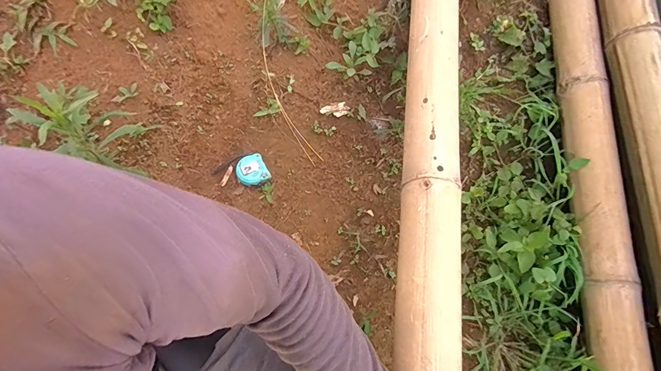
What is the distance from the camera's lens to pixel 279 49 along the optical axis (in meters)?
0.678

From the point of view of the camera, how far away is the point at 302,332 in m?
0.308

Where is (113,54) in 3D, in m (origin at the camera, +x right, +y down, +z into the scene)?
(-0.450, -0.271, 0.678)

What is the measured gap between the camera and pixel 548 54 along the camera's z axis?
2.369 ft

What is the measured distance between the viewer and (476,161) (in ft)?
2.328

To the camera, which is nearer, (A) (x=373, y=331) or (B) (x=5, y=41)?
(A) (x=373, y=331)

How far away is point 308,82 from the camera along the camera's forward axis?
0.689 metres

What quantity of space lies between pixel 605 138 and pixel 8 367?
2.627 feet

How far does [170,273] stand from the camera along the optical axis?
18.7 cm

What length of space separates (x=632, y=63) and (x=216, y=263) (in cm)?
77.3

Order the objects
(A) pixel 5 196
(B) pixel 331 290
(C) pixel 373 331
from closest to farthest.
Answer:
(A) pixel 5 196 → (B) pixel 331 290 → (C) pixel 373 331

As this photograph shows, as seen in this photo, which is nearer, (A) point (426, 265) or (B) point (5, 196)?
(B) point (5, 196)

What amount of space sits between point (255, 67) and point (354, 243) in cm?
41.8

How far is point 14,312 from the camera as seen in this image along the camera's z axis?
0.119 metres

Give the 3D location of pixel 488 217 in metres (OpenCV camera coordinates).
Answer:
(0.321, 0.065, 0.666)

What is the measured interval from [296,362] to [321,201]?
35.6 cm

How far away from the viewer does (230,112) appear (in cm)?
68.5

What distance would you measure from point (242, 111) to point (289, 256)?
460 millimetres

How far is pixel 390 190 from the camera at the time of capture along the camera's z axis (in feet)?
2.194

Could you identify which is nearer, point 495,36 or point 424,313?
point 424,313

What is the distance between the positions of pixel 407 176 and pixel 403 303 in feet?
0.589

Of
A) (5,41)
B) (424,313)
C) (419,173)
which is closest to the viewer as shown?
(424,313)

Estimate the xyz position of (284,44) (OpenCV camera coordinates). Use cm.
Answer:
(-9.4, -28.9, 67.0)
